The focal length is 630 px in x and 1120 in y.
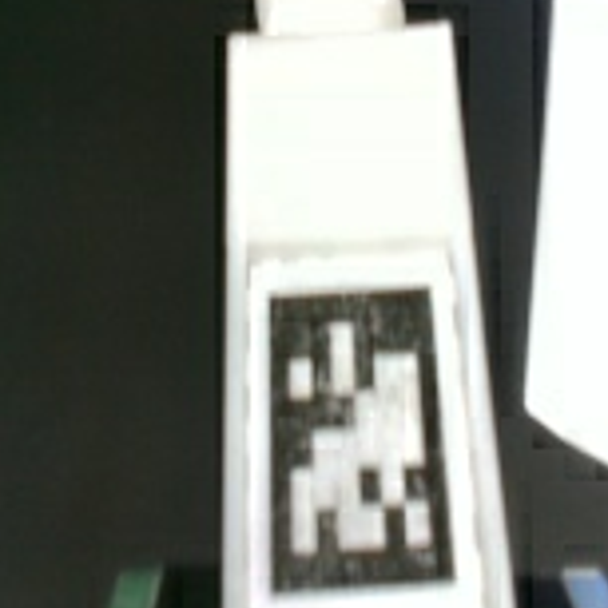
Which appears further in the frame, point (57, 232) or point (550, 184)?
point (550, 184)

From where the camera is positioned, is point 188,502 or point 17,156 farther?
point 17,156

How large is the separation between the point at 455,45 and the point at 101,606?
174 millimetres

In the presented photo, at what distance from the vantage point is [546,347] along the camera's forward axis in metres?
0.212

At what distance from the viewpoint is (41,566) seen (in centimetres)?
17.1

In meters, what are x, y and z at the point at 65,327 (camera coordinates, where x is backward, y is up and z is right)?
(-0.192, -0.004, -0.072)

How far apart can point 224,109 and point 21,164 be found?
68mm

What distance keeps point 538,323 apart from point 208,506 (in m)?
0.117

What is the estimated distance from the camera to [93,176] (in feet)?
0.688

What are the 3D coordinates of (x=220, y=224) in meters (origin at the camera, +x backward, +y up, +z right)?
(-0.210, 0.015, -0.028)

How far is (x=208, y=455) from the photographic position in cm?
18.5

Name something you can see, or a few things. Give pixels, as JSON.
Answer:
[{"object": "white leg block", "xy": [351, 323]}]

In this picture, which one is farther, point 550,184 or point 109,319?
point 550,184

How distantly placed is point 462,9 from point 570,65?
0.046 metres

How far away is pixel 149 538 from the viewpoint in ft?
0.578

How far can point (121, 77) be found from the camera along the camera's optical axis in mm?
224

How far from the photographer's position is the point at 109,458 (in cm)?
18.2

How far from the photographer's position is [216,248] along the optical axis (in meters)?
0.207
